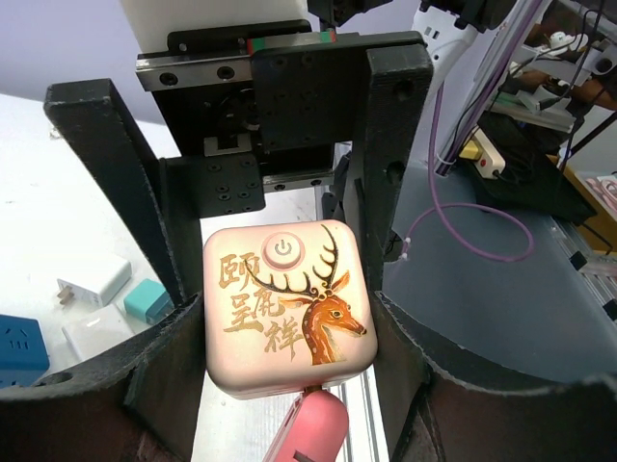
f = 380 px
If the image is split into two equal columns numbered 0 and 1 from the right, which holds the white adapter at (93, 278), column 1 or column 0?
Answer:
Column 1.
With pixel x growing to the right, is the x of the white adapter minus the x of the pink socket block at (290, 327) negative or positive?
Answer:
Negative.
